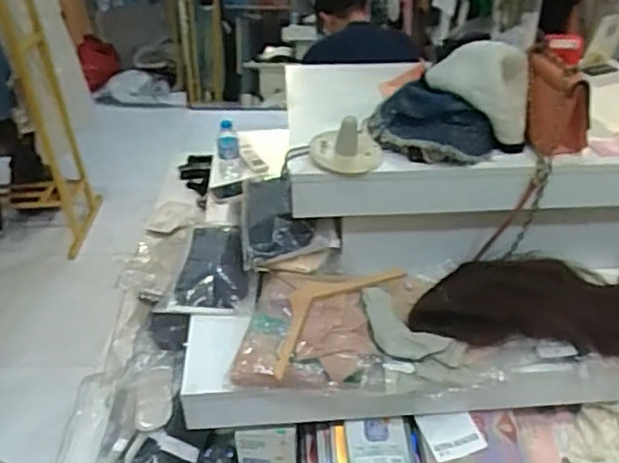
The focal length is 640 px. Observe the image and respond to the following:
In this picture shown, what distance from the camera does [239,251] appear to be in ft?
4.52

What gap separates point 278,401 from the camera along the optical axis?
1.16 m

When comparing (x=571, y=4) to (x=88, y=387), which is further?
(x=571, y=4)

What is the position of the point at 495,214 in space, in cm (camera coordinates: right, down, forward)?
(35.4, -3.2, 120.5)

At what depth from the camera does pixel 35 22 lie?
213.3 cm

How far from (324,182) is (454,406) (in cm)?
47.6

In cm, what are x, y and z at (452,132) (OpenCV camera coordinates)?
(25.8, -17.7, 114.2)

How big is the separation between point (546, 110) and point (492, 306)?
1.212 ft

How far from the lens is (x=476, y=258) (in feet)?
4.29

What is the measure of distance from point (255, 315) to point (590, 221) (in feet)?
2.21

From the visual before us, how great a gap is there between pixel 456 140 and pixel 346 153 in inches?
7.93

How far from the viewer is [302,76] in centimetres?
163.7

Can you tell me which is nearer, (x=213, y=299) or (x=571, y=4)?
(x=213, y=299)

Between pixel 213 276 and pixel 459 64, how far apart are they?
665mm

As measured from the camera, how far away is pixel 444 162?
1146 millimetres

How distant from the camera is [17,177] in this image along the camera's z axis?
2389 mm

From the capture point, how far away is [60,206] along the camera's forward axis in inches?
94.59

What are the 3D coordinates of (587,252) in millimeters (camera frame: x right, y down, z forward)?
(558, 43, 1262)

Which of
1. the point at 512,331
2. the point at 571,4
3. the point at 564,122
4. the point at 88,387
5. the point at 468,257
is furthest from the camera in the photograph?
the point at 571,4

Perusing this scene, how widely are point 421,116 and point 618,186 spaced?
15.02 inches

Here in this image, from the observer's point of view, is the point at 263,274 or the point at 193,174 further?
the point at 193,174

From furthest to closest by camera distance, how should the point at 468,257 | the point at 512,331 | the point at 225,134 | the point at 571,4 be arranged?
the point at 571,4 > the point at 225,134 > the point at 468,257 > the point at 512,331

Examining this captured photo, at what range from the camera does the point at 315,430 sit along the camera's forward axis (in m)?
1.29
